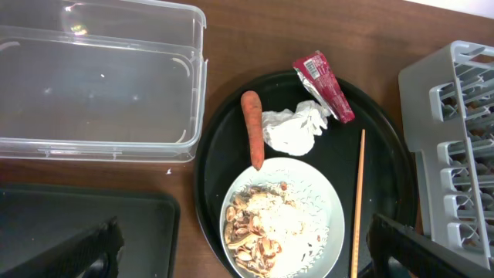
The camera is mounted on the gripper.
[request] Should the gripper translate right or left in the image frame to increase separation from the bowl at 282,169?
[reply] left
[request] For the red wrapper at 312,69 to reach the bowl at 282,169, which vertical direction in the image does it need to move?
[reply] down
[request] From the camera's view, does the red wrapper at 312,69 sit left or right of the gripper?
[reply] right
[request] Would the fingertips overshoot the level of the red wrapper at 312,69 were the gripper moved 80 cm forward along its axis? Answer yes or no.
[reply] Yes
